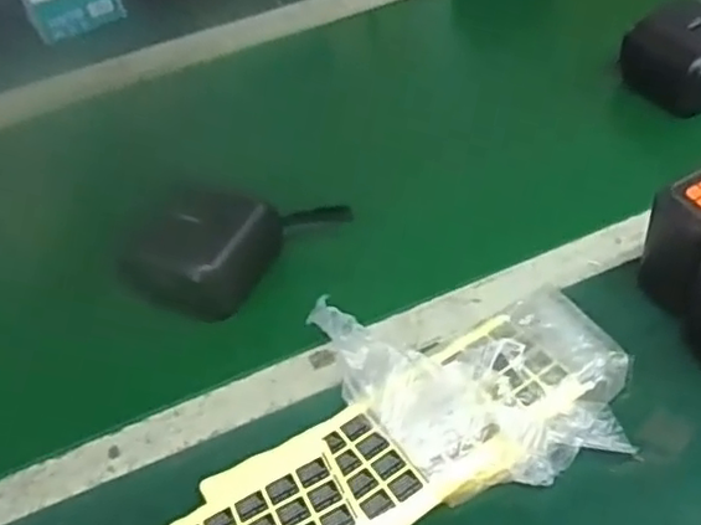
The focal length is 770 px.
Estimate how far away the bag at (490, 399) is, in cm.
49.0
